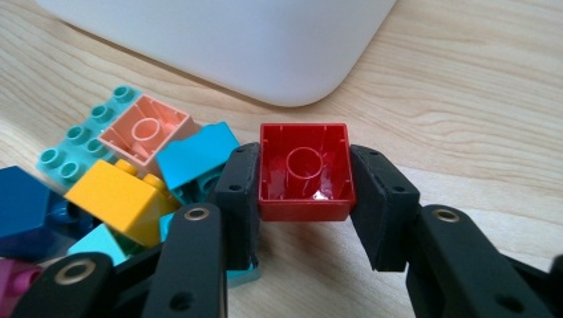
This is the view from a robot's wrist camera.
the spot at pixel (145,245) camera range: 10 cm
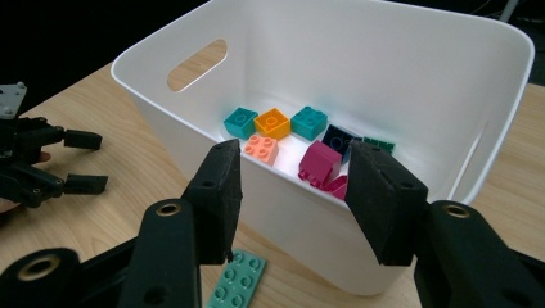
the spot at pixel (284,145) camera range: 33 cm
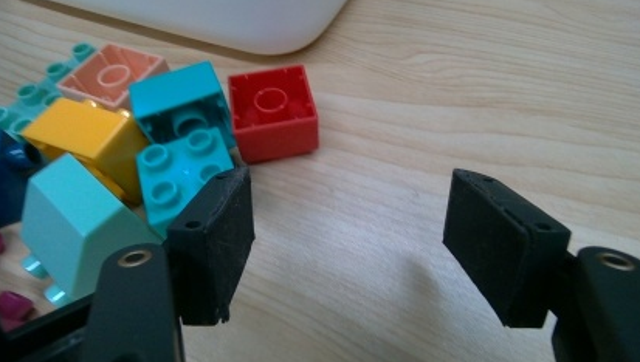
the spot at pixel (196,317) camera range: 7 cm
